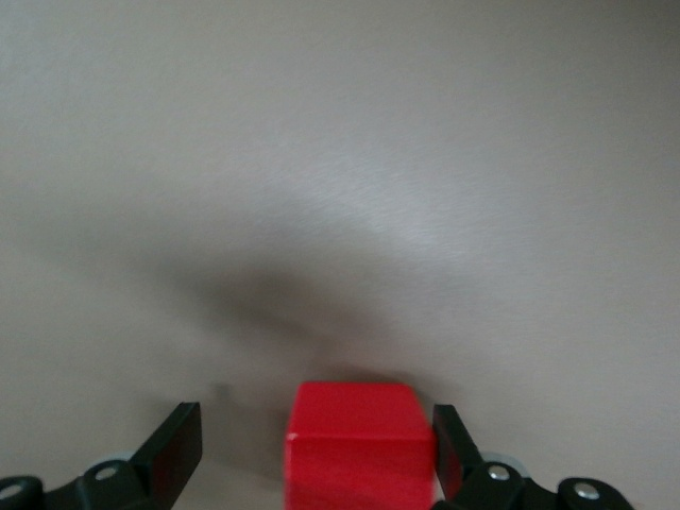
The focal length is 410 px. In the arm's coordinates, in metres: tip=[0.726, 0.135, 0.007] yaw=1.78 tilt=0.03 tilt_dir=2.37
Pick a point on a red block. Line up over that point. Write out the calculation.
Red block: at (359, 440)
Going straight down, the gripper lands at: (317, 415)
Error right in the image ≈ 0.015 m
Error up in the image ≈ 0.006 m (measured parallel to the ground, though from here the point appears below the landing spot)
Image right, in the arm's axes = (cos(yaw), sin(yaw)) = (cos(1.78), sin(1.78)) = (-0.208, 0.978)
Image up, in the arm's axes = (-sin(yaw), cos(yaw)) = (-0.978, -0.208)
Move = error right × image right + error up × image up = 0.015 × (-0.208, 0.978) + 0.006 × (-0.978, -0.208) = (-0.009, 0.013) m
Target = tip + move = (0.726, 0.135) + (-0.009, 0.013) = (0.717, 0.148) m
Distance to move = √((-0.009)² + 0.013²) = 0.016 m
Lined up already (within 0.02 m)? 0.016 < 0.02, so yes
